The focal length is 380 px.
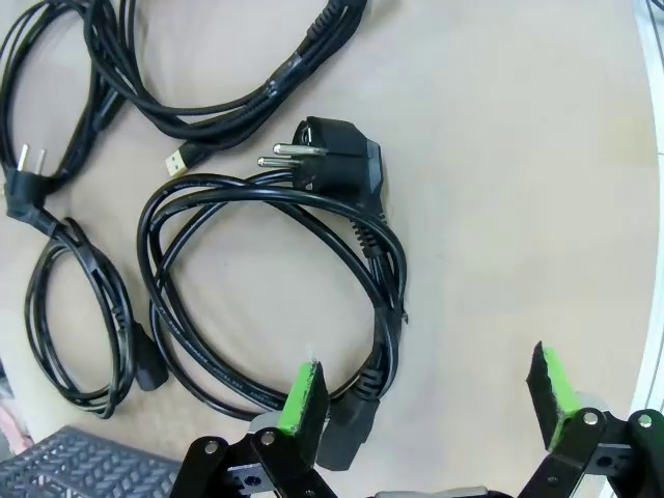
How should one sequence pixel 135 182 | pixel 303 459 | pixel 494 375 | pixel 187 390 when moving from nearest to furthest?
pixel 303 459
pixel 494 375
pixel 135 182
pixel 187 390

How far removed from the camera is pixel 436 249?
7.39 inches

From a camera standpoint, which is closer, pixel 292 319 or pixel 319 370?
pixel 319 370

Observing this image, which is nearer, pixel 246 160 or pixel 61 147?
pixel 246 160

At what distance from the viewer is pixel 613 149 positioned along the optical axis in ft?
0.517

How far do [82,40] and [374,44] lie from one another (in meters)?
0.218

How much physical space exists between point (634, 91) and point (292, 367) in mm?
260

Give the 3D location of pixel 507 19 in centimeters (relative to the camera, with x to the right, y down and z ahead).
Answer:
(9.3, -12.4, 15.6)

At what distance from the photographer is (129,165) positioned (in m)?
0.214

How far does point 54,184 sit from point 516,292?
0.310m

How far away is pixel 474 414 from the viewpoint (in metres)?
0.200

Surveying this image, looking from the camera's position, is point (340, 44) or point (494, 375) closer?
point (340, 44)

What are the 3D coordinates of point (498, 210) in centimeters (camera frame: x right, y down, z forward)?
(8.4, -2.3, 17.7)

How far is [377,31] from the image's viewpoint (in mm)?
171

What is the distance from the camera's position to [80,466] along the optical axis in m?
0.226

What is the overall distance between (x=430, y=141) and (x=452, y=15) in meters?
0.072

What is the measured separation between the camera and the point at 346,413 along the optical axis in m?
0.181

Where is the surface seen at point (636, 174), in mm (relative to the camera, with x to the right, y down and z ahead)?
(169, -44, 157)

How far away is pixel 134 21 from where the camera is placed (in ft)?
0.636

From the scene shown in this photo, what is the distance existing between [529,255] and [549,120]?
0.235 feet

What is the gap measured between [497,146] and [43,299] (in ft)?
1.157

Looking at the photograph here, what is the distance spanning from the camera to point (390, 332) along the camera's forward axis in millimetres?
178

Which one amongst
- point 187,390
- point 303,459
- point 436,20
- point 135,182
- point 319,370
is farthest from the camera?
point 187,390
